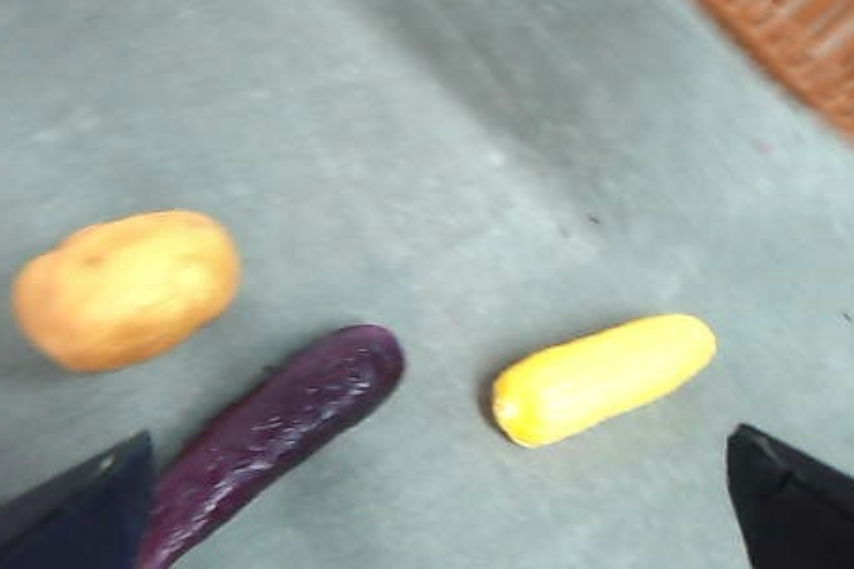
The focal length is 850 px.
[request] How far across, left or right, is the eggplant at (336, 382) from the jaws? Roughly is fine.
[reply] About 5 centimetres to the left, I think.
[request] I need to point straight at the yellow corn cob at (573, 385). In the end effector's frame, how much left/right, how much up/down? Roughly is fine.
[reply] It's 6 centimetres to the right and 11 centimetres down.
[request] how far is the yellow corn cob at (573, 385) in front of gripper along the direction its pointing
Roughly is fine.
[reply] 24 centimetres forward.
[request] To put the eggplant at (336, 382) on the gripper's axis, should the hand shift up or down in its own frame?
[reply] For pointing at the eggplant at (336, 382), the required vertical shift in the gripper frame is down.
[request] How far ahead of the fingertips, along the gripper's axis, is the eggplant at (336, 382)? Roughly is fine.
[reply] Close to 21 centimetres.
